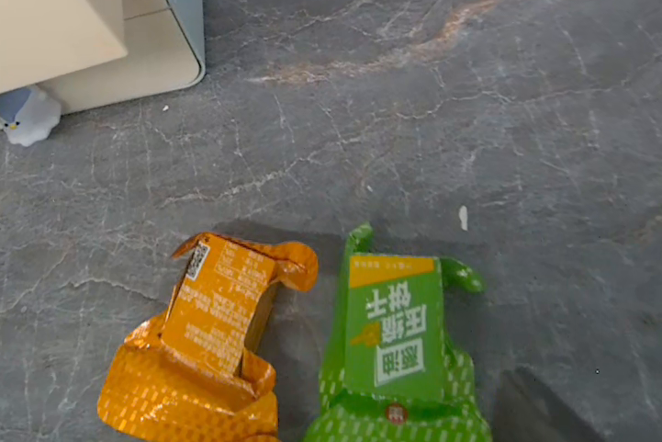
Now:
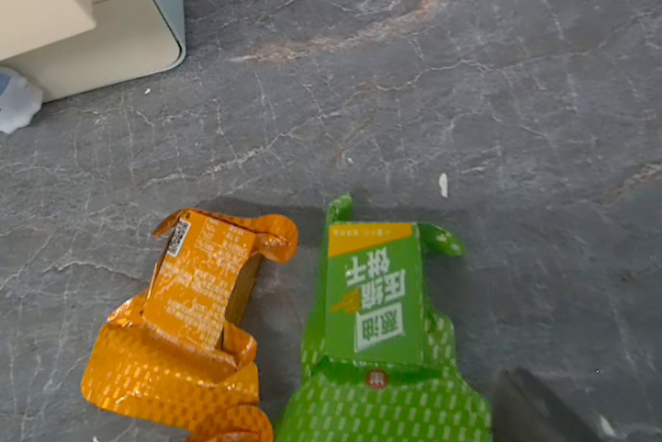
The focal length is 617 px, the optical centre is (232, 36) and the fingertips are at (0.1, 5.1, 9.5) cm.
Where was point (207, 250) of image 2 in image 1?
[226, 275]
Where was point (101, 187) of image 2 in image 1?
[118, 203]
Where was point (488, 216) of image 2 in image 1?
[509, 252]
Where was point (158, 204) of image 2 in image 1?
[175, 224]
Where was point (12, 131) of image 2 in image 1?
[30, 144]
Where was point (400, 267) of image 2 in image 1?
[421, 302]
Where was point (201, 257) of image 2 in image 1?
[220, 282]
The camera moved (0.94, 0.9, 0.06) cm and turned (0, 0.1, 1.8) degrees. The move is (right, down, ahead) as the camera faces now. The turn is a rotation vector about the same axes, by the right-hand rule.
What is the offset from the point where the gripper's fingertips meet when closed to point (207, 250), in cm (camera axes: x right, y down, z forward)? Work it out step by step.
Match in image 1: (226, 275)
Lens distortion: small
With the camera's turn undone = (226, 275) rotated by (0, -0.1, -1.8) degrees = (232, 275)
Disparity in x = 232 - 207 = 25 px
Pixels from centre = 232 - 232 = 0 px
Depth = (focal length × move right - pixels from centre × move ahead) / disparity = (617 × 0.94 - 0 × 0.06) / 25 = (579.98 - 0) / 25 = 579.98 / 25 = 23.2 cm
Right of the camera ≈ -1.0 cm
Down from the camera ≈ 7.5 cm
From the fingertips = (right, down, depth) - fingertips = (-1.0, 7.5, 23.2) - (0.1, 5.1, 9.5) = (-1.1, 2.4, 13.7) cm
Would closing now pinch that exact spot? no
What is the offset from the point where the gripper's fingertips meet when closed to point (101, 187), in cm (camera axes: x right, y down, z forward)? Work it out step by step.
Match in image 1: (118, 203)
Lens distortion: small
With the camera's turn undone = (118, 203) rotated by (0, -0.1, -1.8) degrees = (122, 207)
Disparity in x = 122 - 101 = 21 px
Pixels from centre = 122 - 232 = -110 px
Depth = (focal length × move right - pixels from centre × move ahead) / disparity = (617 × 0.94 - (-110) × 0.06) / 21 = (579.98 - (-6.6)) / 21 = 586.58 / 21 = 27.9 cm
Right of the camera ≈ -5.9 cm
Down from the camera ≈ 6.3 cm
From the fingertips = (right, down, depth) - fingertips = (-5.9, 6.3, 27.9) - (0.1, 5.1, 9.5) = (-6.0, 1.2, 18.4) cm
Would closing now pinch that exact spot? no
